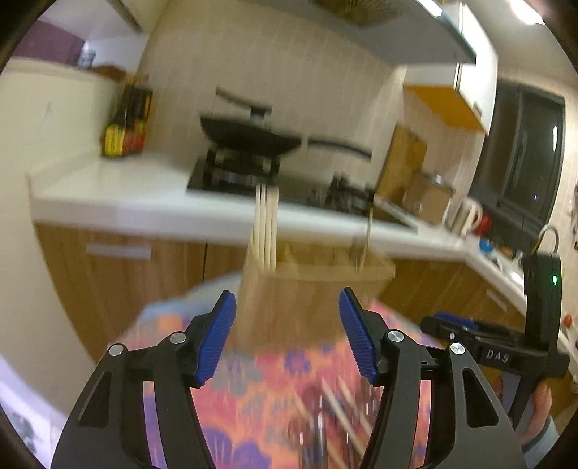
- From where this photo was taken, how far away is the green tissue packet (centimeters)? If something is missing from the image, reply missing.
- missing
- Is the black frying pan less than 28 centimetres away from where the picture was taken? Yes or no? If something is missing from the image, reply missing.
- no
